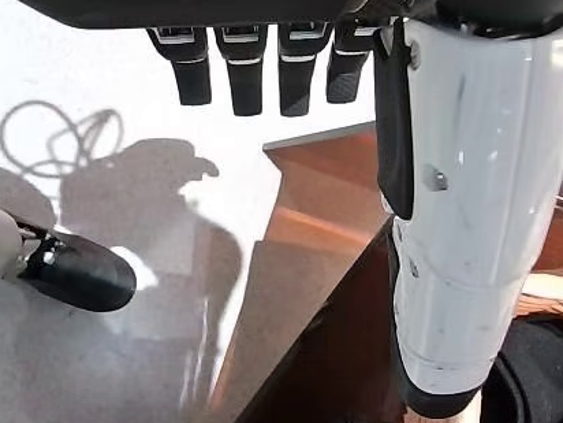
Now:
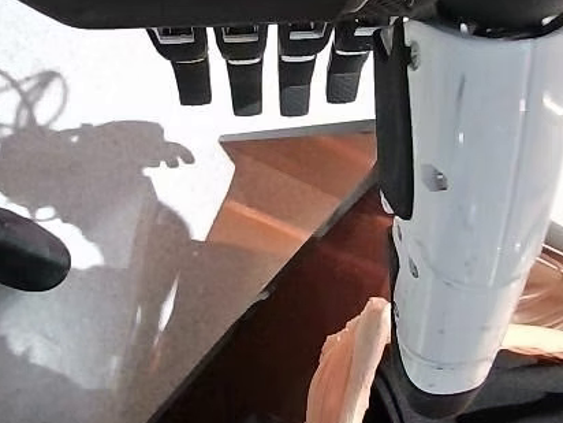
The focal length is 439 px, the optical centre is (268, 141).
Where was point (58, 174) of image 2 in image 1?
[115, 197]
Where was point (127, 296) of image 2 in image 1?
[192, 310]
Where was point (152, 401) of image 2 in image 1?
[227, 412]
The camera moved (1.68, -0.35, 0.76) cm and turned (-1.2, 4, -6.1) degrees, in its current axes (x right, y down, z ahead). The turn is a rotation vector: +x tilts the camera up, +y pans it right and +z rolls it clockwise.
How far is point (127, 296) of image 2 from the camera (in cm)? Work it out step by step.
Same point in image 1: (192, 310)
Lens distortion: small
Corrected for the turn = (192, 310) rotated by (1.2, -4, 6.1) degrees = (143, 291)
Disparity in x = 143 − 127 = 16 px
Pixels from centre = 143 − 268 = -125 px
Depth = (focal length × move right − pixels from centre × move ahead) ÷ disparity = (439 × 1.68 − (-125) × 0.76) ÷ 16 = (737.52 − (-95)) ÷ 16 = 832.52 ÷ 16 = 52.0 cm
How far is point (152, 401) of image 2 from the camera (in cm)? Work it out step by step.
Same point in image 1: (227, 412)
Lens distortion: small
Corrected for the turn = (227, 412) rotated by (1.2, -4, 6.1) degrees = (168, 395)
Disparity in x = 168 − 152 = 16 px
Pixels from centre = 168 − 268 = -100 px
Depth = (focal length × move right − pixels from centre × move ahead) ÷ disparity = (439 × 1.68 − (-100) × 0.76) ÷ 16 = (737.52 − (-76)) ÷ 16 = 813.52 ÷ 16 = 50.8 cm
